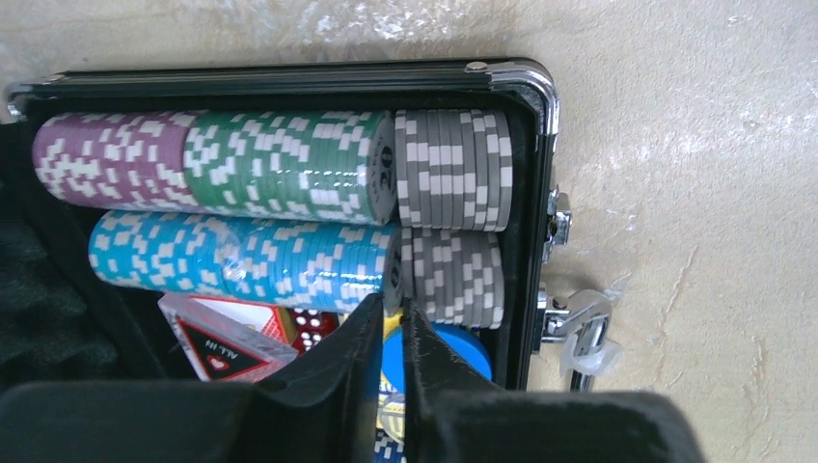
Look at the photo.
the blue disc located at <470, 342> left or right of hand:
right
the blue disc located at <470, 342> observed depth:
16.7 centimetres
